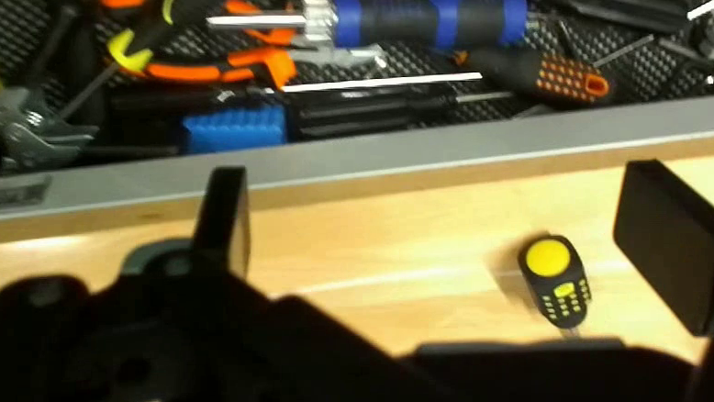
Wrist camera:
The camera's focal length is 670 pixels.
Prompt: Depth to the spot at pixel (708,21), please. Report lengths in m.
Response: 0.49 m

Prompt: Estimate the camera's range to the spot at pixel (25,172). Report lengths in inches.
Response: 18 in

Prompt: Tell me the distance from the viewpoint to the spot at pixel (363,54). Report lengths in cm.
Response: 47 cm

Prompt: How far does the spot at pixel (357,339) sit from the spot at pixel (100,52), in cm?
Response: 41 cm

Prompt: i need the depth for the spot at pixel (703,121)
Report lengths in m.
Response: 0.46 m

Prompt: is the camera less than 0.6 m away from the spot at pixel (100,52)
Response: Yes

